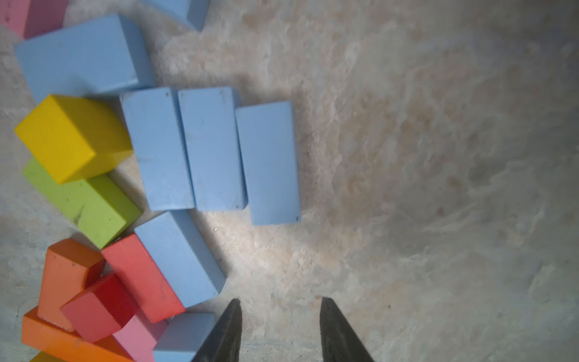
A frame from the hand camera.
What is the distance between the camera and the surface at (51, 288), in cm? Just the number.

14.4

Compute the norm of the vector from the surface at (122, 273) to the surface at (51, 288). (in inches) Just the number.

2.3

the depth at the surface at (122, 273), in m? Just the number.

0.138

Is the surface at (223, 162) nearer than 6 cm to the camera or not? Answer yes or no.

no

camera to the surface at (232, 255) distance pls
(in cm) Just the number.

14.6

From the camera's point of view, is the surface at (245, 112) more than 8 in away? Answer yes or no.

no

